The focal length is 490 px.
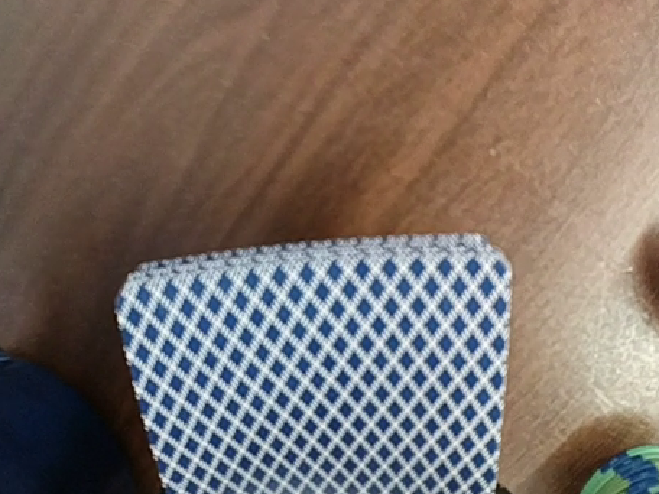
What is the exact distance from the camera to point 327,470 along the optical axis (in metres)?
0.07

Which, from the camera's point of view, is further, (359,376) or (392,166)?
(392,166)

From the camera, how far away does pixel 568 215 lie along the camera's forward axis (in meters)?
0.11

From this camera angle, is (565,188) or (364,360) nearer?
(364,360)

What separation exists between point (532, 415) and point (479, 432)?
5.5 centimetres

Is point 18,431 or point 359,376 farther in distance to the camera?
point 18,431

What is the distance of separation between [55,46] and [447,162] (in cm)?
11.9

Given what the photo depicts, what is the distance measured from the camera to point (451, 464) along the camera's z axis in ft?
0.24

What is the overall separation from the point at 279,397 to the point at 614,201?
0.311 ft

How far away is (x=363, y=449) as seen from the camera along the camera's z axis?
7.4 centimetres

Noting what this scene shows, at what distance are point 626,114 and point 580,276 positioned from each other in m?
0.04

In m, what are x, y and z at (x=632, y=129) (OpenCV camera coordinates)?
(0.078, -0.031, 0.106)

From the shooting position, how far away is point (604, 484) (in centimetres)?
10.9

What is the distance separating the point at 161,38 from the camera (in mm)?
119

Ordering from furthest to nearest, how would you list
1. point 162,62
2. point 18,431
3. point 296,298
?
point 162,62, point 18,431, point 296,298

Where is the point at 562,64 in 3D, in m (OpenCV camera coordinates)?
(0.058, -0.046, 0.107)

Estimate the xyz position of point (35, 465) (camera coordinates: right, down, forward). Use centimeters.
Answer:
(-7.1, 5.2, 9.5)

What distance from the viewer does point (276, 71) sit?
11.6cm

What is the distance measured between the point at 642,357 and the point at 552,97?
0.07 metres

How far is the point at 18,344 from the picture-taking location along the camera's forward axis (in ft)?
0.44

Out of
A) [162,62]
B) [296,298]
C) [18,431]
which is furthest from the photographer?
[162,62]

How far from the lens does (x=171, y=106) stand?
0.12 metres

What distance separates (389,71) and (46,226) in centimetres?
10.7
